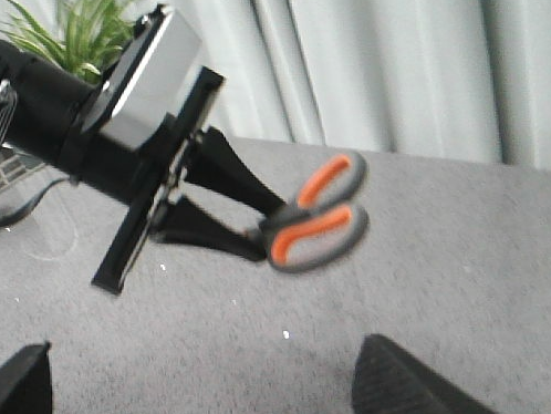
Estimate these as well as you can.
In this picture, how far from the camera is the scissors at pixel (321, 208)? Judging by eye, the scissors at pixel (321, 208) are 324 millimeters from the camera.
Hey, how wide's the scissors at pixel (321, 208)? Measured across, the scissors at pixel (321, 208) comes to 71 millimeters.
